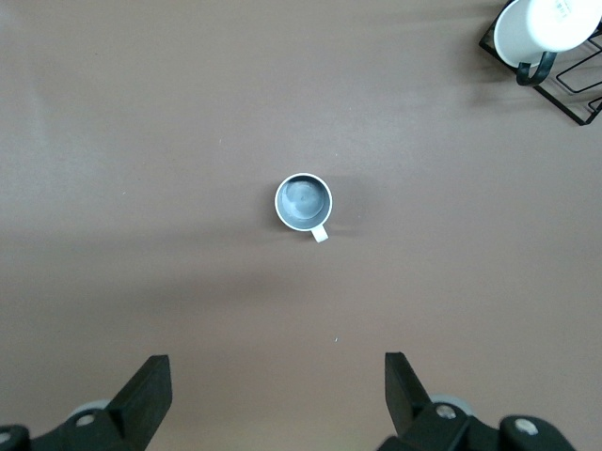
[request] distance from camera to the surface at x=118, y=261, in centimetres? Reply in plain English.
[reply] Along the camera's viewing axis, the surface at x=118, y=261 is 63.4 centimetres out.
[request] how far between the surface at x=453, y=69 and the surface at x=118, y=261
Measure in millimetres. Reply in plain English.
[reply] The real-world distance between the surface at x=453, y=69 and the surface at x=118, y=261 is approximately 652 millimetres.
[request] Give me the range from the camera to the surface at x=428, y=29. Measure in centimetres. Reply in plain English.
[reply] The surface at x=428, y=29 lies at roughly 57.7 centimetres from the camera.
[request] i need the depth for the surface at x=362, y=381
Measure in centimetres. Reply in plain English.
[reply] The camera sees the surface at x=362, y=381 at a depth of 66.3 centimetres.
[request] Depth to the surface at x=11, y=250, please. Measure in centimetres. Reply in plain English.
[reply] From where the picture was taken, the surface at x=11, y=250 is about 62.9 centimetres away.
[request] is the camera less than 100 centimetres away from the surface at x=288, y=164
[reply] yes
